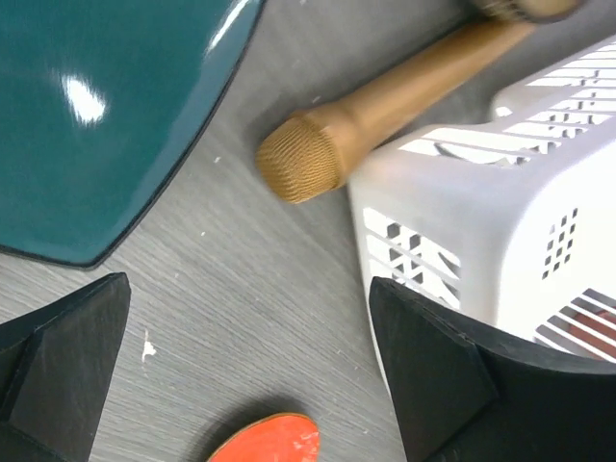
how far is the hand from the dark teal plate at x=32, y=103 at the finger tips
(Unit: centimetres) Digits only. 12.1
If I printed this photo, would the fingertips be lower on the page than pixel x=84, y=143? yes
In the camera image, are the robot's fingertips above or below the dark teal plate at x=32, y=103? below
